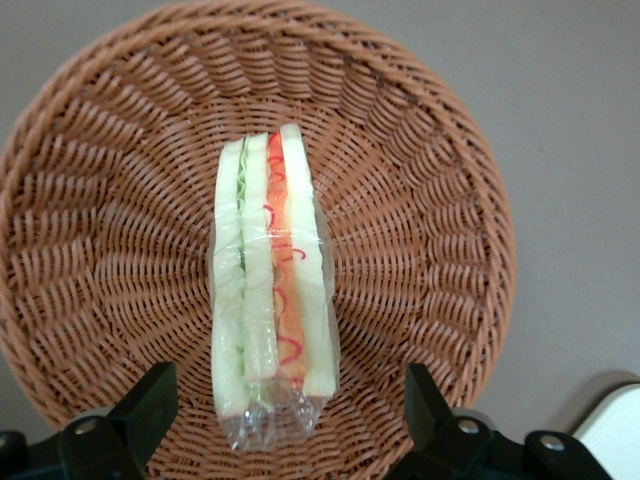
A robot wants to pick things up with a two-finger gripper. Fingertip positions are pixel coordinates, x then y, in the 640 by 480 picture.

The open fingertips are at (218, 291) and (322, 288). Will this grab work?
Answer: No

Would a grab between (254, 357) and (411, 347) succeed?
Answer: No

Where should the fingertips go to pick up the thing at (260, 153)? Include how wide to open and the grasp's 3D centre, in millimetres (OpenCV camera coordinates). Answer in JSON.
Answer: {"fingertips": [[190, 300], [351, 273]], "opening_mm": 74, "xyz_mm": [-24, 19, 175]}

